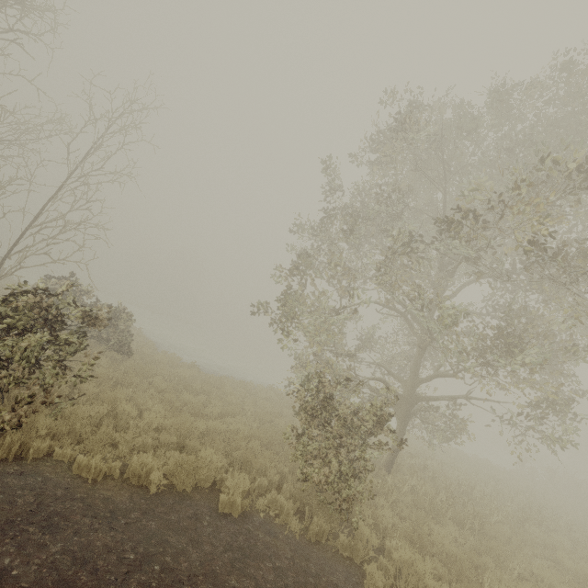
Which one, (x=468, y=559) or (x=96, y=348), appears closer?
(x=468, y=559)

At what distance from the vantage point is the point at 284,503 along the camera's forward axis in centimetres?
631

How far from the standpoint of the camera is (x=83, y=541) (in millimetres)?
3969

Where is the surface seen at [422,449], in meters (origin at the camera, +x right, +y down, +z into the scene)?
(7.04, 8.56, 16.16)

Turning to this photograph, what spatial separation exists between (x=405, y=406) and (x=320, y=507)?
18.8 feet

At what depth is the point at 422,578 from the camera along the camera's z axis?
5.03m

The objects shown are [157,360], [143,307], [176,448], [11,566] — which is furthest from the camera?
[143,307]

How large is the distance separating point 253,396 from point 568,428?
1201 centimetres

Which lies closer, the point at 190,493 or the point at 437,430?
the point at 190,493

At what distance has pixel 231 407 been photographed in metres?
10.5

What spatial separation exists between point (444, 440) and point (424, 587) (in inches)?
339

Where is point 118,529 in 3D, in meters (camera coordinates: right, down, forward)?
(-2.61, 3.50, 4.37)

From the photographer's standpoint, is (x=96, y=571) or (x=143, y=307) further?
(x=143, y=307)

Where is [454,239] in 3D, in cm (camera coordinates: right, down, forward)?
(377, -128, 691)

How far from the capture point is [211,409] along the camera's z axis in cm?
972

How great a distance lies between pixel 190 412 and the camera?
31.0ft

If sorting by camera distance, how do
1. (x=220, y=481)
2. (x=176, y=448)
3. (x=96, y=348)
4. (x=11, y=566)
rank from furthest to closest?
(x=96, y=348) > (x=176, y=448) > (x=220, y=481) > (x=11, y=566)

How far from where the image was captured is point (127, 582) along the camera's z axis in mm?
3639

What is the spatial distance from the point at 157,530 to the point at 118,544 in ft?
2.04

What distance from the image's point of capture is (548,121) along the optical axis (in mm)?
9195

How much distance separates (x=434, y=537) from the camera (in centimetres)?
685
